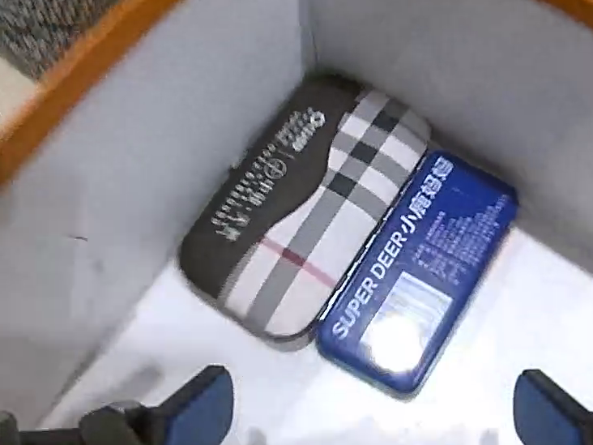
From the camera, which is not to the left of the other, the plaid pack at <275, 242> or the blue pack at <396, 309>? The blue pack
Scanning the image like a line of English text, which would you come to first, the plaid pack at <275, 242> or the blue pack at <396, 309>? The plaid pack
